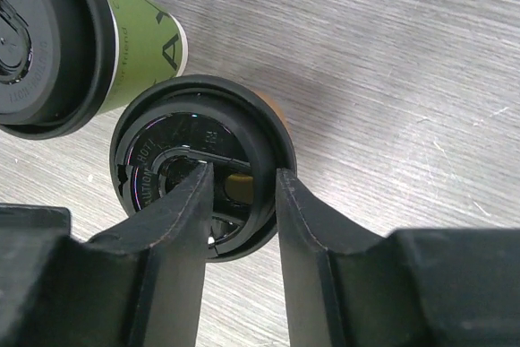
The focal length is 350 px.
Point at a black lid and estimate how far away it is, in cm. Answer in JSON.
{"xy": [187, 121], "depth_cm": 14.6}
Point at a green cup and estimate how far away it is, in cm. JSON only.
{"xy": [63, 45], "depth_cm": 13.9}
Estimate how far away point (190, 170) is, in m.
0.152
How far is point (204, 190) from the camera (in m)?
0.128
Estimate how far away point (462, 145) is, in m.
0.213
